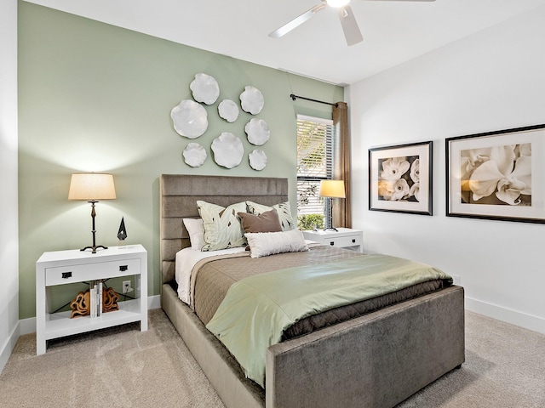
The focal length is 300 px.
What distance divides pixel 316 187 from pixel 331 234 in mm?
846

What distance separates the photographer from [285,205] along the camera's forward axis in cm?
351

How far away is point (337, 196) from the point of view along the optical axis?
4.08 meters

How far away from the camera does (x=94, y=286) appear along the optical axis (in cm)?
256

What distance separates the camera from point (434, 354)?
188cm

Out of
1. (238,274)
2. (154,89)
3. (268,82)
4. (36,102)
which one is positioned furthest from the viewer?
(268,82)

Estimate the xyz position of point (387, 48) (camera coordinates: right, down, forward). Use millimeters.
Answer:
(1276, -1718, 3371)

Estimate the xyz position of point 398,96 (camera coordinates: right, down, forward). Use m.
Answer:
(1.58, -1.36, 3.84)

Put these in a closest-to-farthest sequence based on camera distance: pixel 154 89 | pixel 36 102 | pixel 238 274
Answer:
pixel 238 274 < pixel 36 102 < pixel 154 89

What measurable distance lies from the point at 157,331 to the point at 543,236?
135 inches

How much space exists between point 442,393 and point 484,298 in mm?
1660

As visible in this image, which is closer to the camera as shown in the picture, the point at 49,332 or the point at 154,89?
the point at 49,332

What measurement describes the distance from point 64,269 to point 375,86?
13.3 ft

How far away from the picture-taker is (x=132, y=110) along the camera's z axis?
120 inches

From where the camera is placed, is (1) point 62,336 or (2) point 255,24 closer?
(1) point 62,336

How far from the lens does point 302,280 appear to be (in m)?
1.78

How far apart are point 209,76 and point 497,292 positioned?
372 centimetres

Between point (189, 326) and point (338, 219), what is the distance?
280cm

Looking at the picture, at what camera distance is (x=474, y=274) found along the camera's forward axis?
3.12 meters

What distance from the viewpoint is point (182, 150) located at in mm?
3326

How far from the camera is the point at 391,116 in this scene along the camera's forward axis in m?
3.93

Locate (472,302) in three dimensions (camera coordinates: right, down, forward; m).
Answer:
(2.05, 1.01, 3.13)

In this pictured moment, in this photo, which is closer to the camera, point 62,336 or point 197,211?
point 62,336
